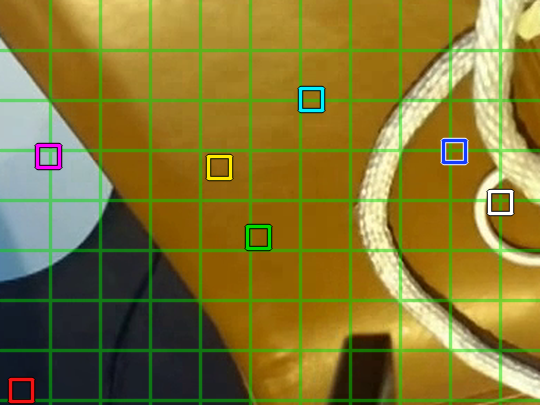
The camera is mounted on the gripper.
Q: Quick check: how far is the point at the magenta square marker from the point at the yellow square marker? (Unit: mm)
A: 979 mm.
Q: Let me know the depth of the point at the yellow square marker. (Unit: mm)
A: 508 mm.
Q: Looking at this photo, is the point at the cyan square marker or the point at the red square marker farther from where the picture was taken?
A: The point at the red square marker.
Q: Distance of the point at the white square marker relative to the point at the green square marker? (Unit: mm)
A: 122 mm.
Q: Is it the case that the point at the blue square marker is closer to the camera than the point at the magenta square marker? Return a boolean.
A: True
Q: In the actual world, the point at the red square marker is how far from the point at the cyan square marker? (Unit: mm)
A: 1363 mm.
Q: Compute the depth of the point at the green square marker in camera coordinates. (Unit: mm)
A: 520 mm.
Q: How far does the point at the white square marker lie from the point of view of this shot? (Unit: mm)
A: 478 mm.
